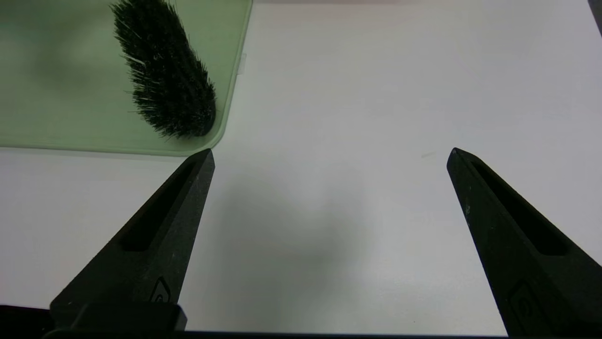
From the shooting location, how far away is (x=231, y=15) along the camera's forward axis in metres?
0.376

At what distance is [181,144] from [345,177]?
0.550 ft

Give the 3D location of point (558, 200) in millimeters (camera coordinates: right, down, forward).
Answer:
(229, 26, 271)

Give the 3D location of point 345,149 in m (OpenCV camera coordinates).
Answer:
(0.041, -0.021, 0.300)

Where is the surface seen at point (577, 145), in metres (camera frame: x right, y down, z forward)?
(0.264, -0.025, 0.291)

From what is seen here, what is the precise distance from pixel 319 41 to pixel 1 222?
37.1cm

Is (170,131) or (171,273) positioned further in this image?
(170,131)

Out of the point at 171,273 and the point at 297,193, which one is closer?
the point at 171,273

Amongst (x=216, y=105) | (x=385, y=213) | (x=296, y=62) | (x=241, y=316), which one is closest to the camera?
(x=241, y=316)

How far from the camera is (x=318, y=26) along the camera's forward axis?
0.366 metres

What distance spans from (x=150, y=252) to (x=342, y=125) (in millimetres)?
260

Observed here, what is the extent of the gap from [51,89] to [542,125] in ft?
1.729

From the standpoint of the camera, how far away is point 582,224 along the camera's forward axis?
10.32 inches

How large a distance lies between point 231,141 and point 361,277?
0.586ft

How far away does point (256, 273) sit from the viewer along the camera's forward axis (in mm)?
259

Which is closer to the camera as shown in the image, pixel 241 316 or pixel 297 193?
pixel 241 316

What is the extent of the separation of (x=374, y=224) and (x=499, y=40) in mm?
265

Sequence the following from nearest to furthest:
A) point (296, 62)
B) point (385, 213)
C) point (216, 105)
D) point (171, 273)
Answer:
1. point (171, 273)
2. point (385, 213)
3. point (216, 105)
4. point (296, 62)

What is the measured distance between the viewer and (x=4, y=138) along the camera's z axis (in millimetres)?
319

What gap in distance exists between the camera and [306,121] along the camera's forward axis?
0.315 meters

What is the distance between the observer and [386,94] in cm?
32.4

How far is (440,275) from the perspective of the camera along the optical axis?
0.252 meters

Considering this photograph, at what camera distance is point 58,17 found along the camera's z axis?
1.269 feet
